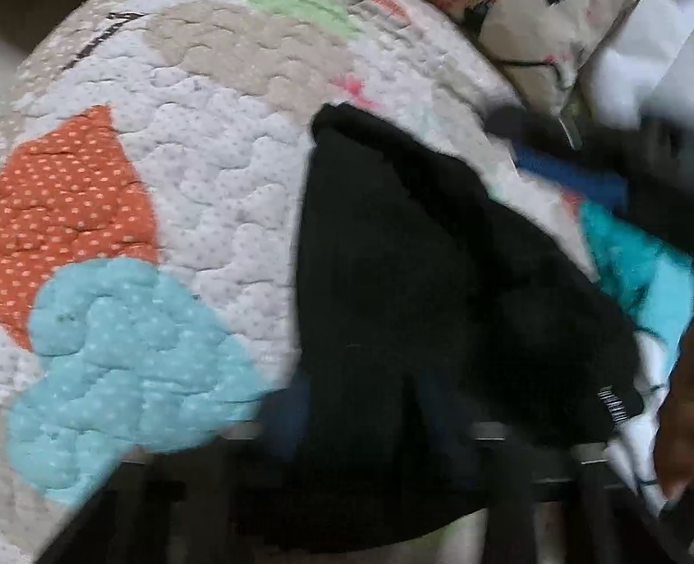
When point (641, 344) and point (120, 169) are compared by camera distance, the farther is point (641, 344).
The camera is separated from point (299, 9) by nineteen centimetres.
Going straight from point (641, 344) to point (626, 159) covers thirty-one centimetres.
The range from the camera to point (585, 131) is ten centimetres.
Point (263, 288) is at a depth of thirteen centimetres.
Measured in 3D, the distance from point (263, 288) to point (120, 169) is seven centimetres.
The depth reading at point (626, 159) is nine centimetres.
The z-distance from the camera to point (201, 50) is fourteen centimetres.
